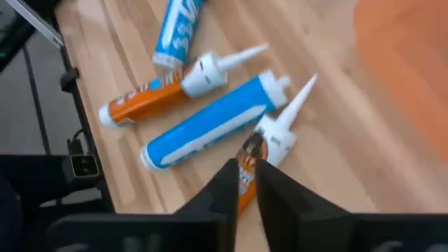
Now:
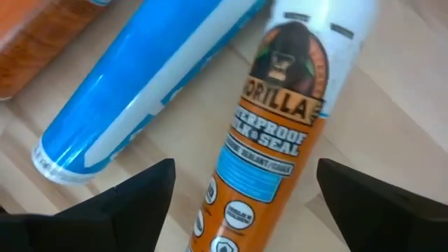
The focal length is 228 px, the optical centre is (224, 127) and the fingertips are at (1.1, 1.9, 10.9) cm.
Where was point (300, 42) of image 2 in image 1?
[259, 140]
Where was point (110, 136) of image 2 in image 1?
[176, 153]
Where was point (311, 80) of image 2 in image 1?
[260, 155]
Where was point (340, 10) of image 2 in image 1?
[276, 133]
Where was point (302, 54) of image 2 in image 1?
[259, 145]
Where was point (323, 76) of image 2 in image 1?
[265, 155]
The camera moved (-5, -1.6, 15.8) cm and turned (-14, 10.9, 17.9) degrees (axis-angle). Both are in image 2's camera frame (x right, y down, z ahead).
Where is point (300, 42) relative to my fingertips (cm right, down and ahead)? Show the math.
In image 1: (259, 140)
Lens distortion: small
Corrected for the turn = (259, 140) rotated by (14, -10.9, -17.9) degrees = (210, 80)
Parallax in x = 210 - 300 = -90 px
Pixels from centre = 210 - 224 = -14 px
Depth = (focal length · move right - pixels from centre · move ahead) / parallax = (228 · (-5) - (-14) · 15.8) / (-90) = (-1140 - (-221.2)) / (-90) = -918.8 / (-90) = 10.2 cm
Right of the camera = (x - centre x) · depth / focal length = (300 - 224) · 10.2 / 228 = 3.4 cm
Down from the camera = (y - centre y) · depth / focal length = (42 - 127) · 10.2 / 228 = -3.8 cm
Offset = (right, down, depth) - fingertips = (3.4, -3.8, 10.2) - (1.1, 1.9, 10.9) = (2.3, -5.7, -0.7) cm
Would the fingertips close on that exact spot? no
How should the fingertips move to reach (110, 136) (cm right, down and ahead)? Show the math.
In image 1: (176, 153)
Lens distortion: small, but the parallax is too slight for a reliable depth
Depth by eye ≈ 14.3 cm
Right of the camera = (x - centre x) · depth / focal length = (110 - 224) · 14.3 / 228 = -7.2 cm
Down from the camera = (y - centre y) · depth / focal length = (136 - 127) · 14.3 / 228 = 0.6 cm
Offset = (right, down, depth) - fingertips = (-7.2, 0.6, 14.3) - (1.1, 1.9, 10.9) = (-8.3, -1.3, 3.4) cm
Would the fingertips close on that exact spot? no
